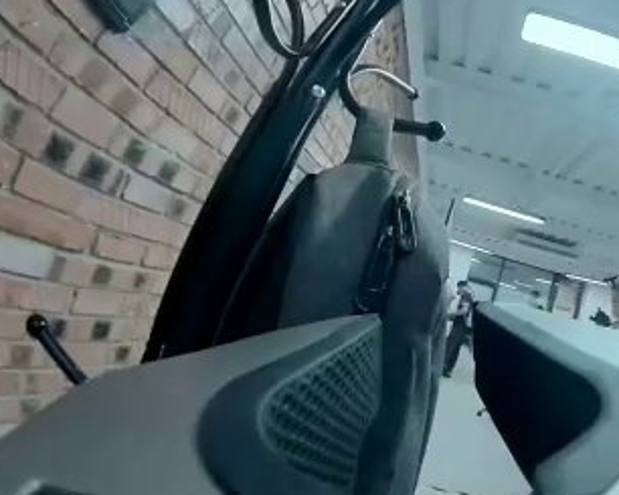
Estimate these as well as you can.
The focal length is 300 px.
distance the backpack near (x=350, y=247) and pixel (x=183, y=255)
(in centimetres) ~15.5 cm
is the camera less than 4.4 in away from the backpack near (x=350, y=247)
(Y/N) N
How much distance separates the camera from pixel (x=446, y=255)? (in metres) ~0.143 m
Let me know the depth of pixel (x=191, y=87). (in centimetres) ~59.1 cm
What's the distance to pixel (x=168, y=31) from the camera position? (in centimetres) ~48.4 cm
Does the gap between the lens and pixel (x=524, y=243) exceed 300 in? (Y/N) N
